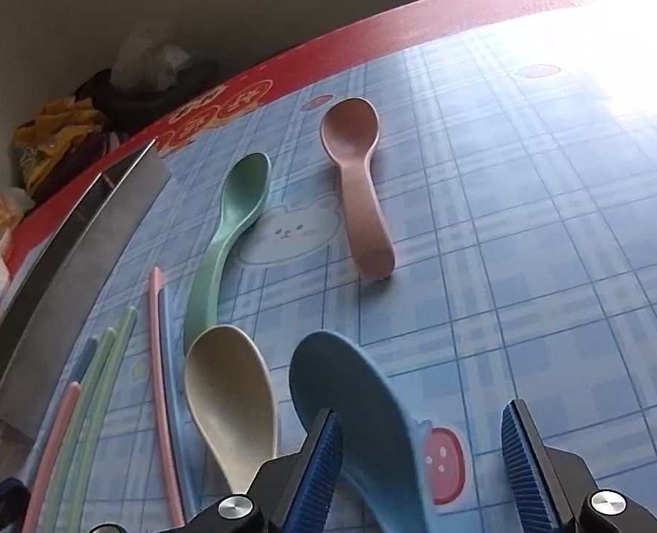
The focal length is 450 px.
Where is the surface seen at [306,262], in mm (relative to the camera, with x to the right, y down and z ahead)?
(-10, -2, 214)

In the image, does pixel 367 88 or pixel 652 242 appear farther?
pixel 367 88

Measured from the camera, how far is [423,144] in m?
0.24

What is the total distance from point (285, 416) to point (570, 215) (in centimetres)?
13.3

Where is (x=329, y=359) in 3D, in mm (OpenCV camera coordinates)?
(0, 27, 129)

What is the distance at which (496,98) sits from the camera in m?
0.24

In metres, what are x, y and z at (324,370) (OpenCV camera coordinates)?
(-0.002, 0.030, 0.130)

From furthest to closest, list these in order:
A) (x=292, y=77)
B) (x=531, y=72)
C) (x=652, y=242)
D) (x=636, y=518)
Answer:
(x=292, y=77) → (x=531, y=72) → (x=652, y=242) → (x=636, y=518)

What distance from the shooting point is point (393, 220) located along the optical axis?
0.674 ft

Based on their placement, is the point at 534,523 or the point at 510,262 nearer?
the point at 534,523

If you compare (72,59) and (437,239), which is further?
(72,59)

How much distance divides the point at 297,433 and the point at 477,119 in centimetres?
19.1

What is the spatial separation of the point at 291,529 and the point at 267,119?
0.37 m

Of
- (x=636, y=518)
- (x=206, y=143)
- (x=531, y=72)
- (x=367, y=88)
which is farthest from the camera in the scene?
(x=206, y=143)

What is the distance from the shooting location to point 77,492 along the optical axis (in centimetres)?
18.6

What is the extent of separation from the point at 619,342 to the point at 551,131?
0.13 metres

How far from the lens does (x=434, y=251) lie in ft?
0.59

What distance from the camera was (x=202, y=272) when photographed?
0.21 m

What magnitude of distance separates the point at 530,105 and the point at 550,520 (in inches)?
8.86

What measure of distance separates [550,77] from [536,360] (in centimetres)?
20.0

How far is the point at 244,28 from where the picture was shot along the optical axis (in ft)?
3.89

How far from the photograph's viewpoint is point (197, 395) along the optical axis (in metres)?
0.16

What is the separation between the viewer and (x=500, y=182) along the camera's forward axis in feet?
0.63
